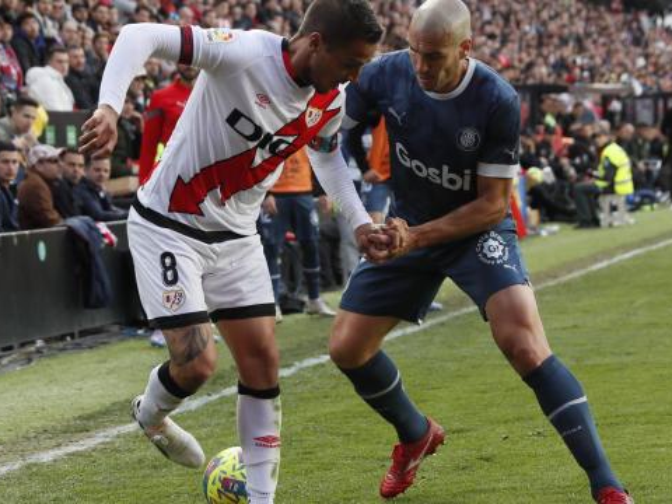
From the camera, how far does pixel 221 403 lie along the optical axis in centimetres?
933

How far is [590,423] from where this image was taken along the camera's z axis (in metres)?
5.94

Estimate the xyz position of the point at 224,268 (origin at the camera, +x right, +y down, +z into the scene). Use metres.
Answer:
(-0.42, 0.06, 6.09)

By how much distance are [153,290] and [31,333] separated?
21.1 ft

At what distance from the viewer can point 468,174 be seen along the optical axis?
20.9 ft

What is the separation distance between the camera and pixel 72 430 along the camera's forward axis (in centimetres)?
865

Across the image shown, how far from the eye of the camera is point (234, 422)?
28.3ft

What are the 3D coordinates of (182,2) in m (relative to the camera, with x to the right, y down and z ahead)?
(-2.17, -3.53, 22.73)

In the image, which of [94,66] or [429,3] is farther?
[94,66]

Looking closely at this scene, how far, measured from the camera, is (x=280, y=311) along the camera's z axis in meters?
14.1

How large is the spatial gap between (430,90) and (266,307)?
107 centimetres

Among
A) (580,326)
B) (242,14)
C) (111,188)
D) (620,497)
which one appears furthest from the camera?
(242,14)

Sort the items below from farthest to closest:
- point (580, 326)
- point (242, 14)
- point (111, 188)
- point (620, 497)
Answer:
1. point (242, 14)
2. point (111, 188)
3. point (580, 326)
4. point (620, 497)

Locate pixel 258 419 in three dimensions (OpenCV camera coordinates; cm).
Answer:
(-29, 62, 596)

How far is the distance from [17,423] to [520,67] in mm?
27572

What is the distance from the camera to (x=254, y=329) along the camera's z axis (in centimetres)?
602

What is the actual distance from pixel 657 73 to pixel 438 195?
143ft

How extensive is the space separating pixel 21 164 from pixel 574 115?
16.9 metres

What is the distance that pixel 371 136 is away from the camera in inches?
522

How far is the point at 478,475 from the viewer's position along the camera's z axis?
689 centimetres

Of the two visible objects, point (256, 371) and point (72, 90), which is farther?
point (72, 90)

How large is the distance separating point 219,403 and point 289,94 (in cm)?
379

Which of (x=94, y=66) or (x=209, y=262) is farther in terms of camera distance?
(x=94, y=66)
